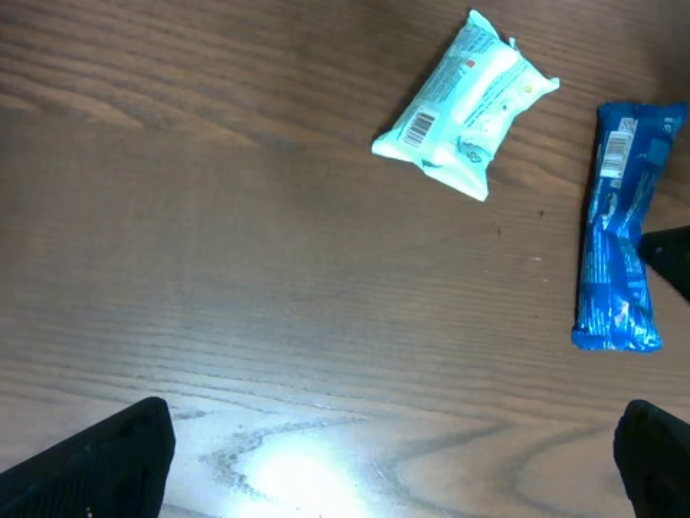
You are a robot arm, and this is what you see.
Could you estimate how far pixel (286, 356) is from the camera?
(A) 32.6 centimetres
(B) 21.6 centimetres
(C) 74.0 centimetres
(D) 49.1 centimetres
(A)
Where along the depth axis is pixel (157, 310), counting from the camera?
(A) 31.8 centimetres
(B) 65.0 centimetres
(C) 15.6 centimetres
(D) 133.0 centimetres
(A)
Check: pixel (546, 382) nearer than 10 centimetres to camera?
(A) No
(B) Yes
(A)
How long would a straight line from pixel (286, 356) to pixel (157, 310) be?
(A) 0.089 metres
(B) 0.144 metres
(A)
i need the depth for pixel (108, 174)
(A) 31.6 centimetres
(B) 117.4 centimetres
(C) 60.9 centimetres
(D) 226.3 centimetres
(A)
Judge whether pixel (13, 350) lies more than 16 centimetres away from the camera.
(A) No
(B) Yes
(B)
